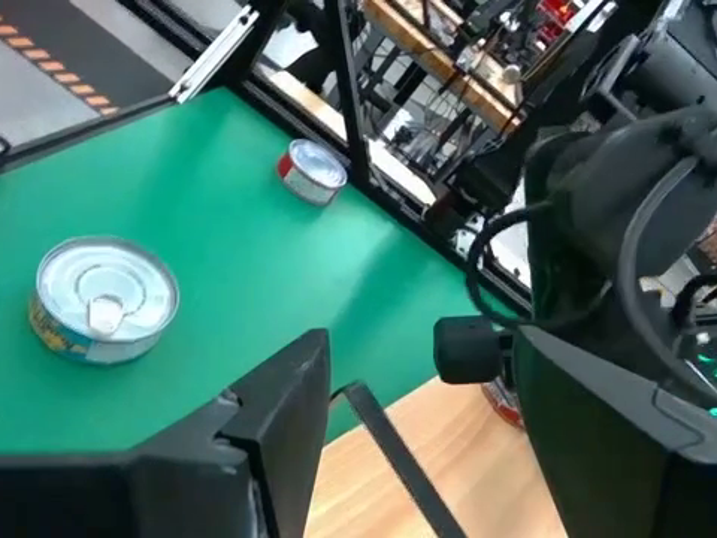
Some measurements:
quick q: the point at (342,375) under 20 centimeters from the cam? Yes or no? no
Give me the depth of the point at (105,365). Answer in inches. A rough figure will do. 13 inches
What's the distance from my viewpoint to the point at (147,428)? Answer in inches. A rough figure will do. 12 inches
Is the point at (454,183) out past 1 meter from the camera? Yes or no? no
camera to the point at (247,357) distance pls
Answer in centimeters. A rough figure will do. 39 centimeters
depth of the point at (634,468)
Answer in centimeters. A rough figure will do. 6 centimeters
